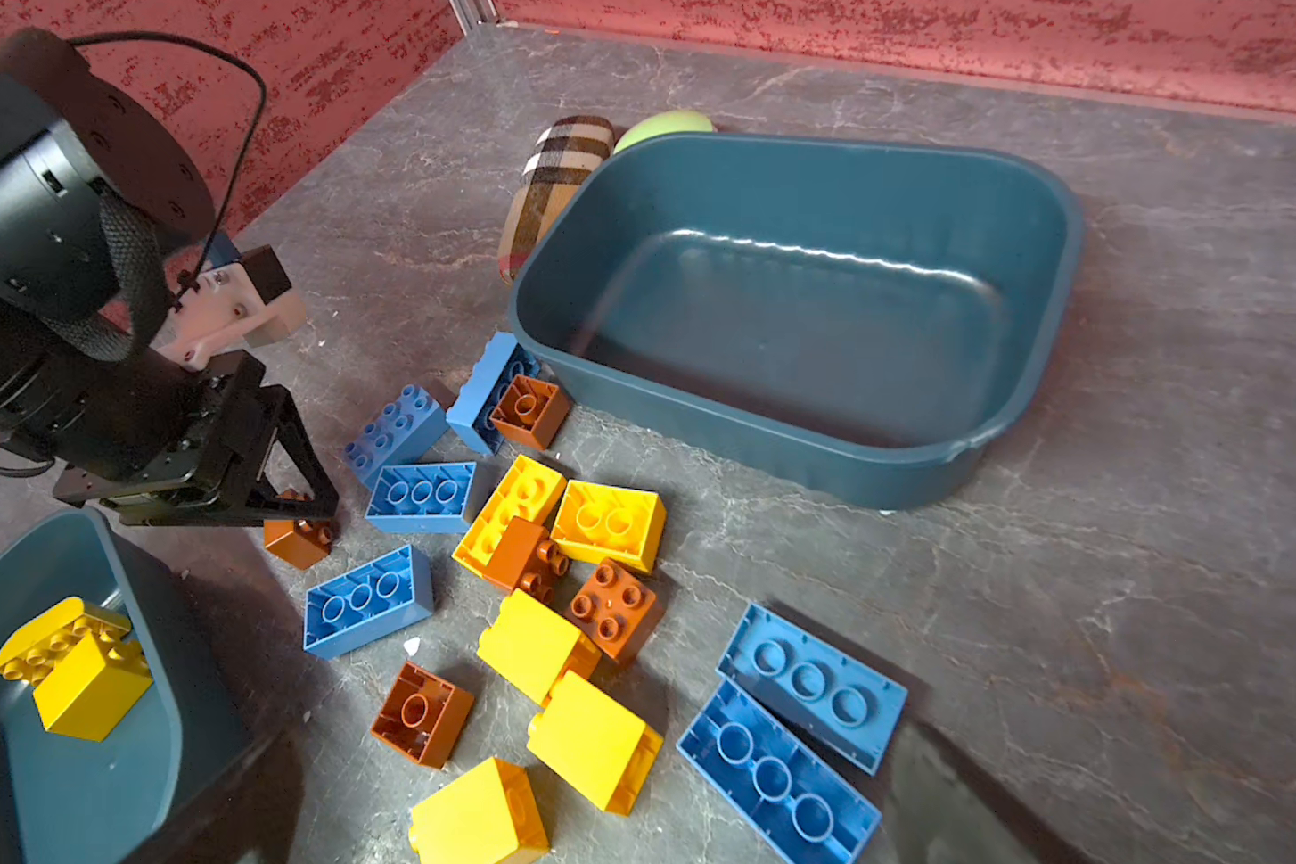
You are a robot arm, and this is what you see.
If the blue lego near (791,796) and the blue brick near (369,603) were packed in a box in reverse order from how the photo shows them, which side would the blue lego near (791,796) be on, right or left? left
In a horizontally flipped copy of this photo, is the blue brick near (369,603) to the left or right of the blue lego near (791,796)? right
